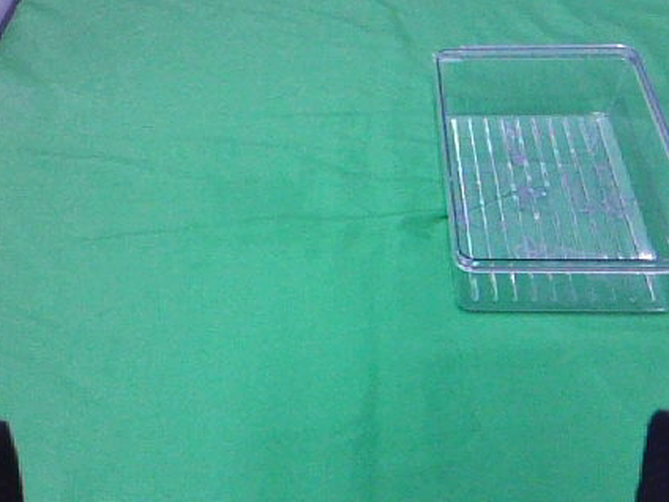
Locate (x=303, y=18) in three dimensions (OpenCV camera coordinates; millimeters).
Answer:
(-25, -188, 635)

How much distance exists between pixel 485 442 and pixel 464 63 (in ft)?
0.86

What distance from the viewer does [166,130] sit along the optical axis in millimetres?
546

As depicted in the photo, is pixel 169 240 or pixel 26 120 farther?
pixel 26 120

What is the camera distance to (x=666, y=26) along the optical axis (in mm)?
621

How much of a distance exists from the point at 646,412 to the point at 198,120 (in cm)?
34.5

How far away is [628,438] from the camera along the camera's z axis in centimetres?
39.0

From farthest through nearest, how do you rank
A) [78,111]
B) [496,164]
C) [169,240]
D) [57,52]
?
[57,52] → [78,111] → [496,164] → [169,240]

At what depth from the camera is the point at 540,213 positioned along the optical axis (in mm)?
490

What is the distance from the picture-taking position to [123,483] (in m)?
0.38

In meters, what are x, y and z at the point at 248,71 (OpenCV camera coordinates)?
(-0.065, -0.135, 0.589)

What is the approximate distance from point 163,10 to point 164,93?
0.361 feet

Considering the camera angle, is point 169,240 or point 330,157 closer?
point 169,240

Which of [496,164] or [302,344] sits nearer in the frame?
[302,344]

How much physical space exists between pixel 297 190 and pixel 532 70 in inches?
7.12

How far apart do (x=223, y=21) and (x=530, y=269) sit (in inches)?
13.92

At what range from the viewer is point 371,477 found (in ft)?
1.24

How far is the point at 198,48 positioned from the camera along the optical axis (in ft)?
2.00

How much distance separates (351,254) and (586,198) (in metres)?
0.16

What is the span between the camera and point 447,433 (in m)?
0.39

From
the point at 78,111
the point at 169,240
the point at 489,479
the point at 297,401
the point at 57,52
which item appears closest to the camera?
the point at 489,479

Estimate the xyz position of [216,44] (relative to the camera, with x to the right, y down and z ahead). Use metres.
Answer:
(-0.092, -0.161, 0.612)

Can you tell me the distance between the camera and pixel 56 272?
1.518 feet
